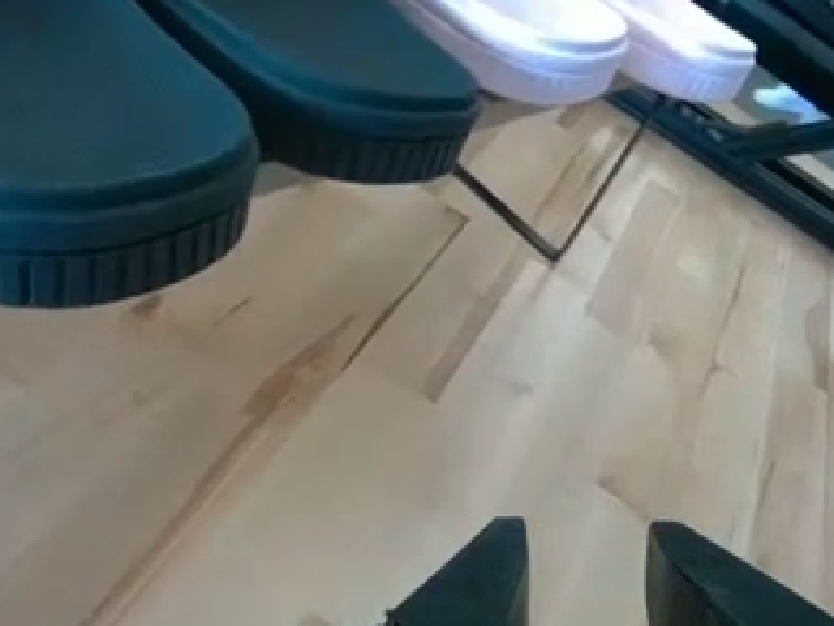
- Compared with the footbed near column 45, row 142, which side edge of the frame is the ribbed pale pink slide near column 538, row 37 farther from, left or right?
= left
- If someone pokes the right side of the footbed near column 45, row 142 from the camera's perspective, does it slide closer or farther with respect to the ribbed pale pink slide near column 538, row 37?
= farther
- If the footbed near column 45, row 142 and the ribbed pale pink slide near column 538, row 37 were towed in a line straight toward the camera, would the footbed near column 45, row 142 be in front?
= yes
